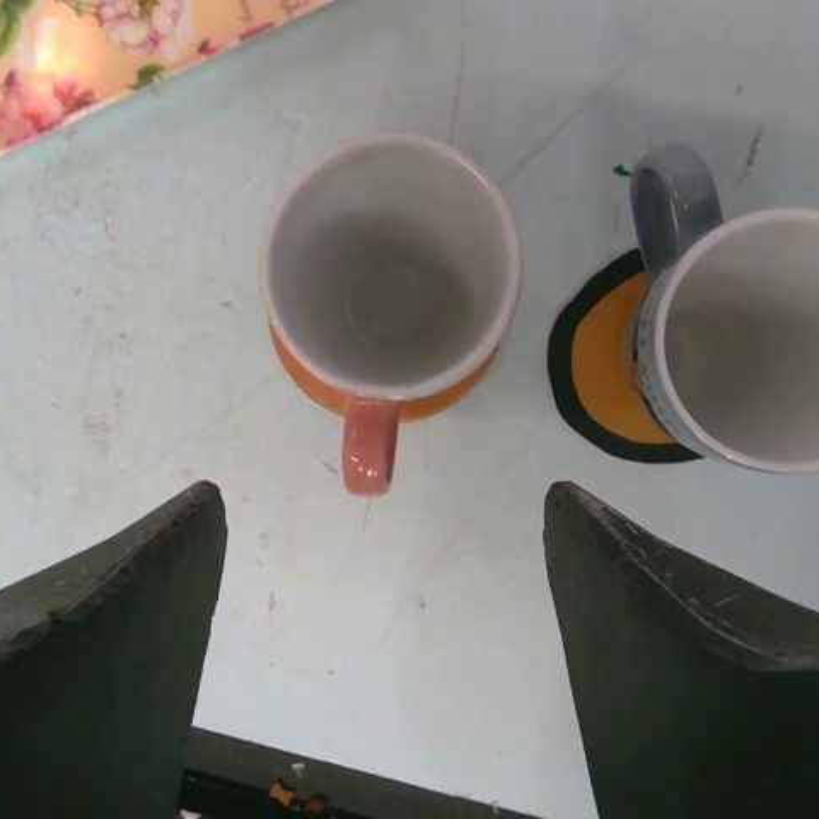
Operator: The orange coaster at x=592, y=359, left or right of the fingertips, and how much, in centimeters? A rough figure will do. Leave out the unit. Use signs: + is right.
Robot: 8
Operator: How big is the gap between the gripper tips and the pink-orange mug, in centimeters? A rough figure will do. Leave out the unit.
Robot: 14
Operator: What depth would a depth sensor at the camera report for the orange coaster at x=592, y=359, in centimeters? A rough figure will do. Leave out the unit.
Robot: 28
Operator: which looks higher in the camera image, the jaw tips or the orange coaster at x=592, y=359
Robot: the orange coaster at x=592, y=359
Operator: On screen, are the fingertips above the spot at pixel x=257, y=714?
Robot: yes
